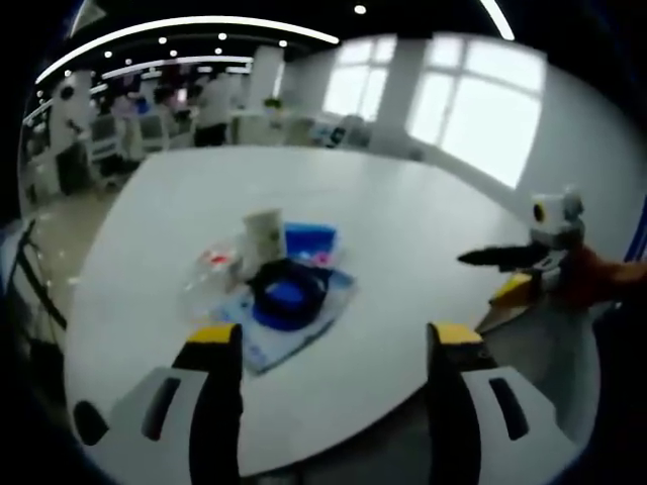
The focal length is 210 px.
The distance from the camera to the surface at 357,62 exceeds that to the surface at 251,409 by 295.0 cm.
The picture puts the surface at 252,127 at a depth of 259.6 cm.
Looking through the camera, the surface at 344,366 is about 23.4 cm away.
